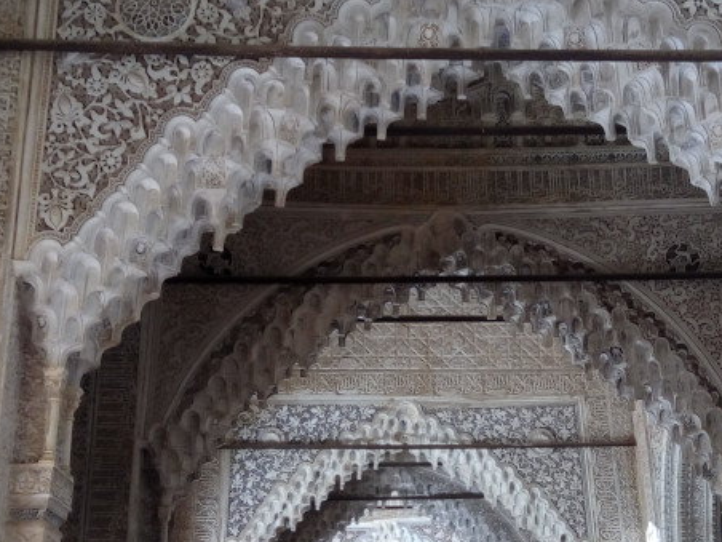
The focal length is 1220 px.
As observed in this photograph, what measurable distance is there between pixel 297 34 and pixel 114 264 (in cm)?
125

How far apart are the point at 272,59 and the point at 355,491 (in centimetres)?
888

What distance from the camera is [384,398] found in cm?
1077

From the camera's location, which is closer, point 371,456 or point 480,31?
point 480,31

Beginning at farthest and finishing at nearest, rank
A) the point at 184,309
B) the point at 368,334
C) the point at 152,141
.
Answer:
the point at 368,334
the point at 184,309
the point at 152,141

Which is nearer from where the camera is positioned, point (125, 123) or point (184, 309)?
point (125, 123)

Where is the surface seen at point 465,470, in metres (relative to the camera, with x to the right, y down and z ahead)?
(0.98, 1.86, 11.28)

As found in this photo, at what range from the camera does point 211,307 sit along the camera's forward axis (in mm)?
8095

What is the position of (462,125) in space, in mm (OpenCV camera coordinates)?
(682, -974, 8215)

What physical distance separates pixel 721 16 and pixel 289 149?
1957 mm

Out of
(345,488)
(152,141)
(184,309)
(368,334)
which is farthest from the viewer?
(345,488)

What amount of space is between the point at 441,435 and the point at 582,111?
528 cm

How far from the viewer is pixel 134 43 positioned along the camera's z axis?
5156mm

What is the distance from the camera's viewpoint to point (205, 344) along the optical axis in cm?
800

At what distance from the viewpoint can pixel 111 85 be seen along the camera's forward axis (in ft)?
16.9

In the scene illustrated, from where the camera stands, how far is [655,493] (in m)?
10.6

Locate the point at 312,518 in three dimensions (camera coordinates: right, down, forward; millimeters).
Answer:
(-549, 2795, 13654)

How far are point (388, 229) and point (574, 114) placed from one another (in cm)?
252

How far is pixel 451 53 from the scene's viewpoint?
17.5 feet

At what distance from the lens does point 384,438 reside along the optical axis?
1065 cm

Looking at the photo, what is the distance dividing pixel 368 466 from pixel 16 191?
698cm

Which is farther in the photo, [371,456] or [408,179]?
[371,456]

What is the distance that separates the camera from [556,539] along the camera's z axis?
11.2 metres
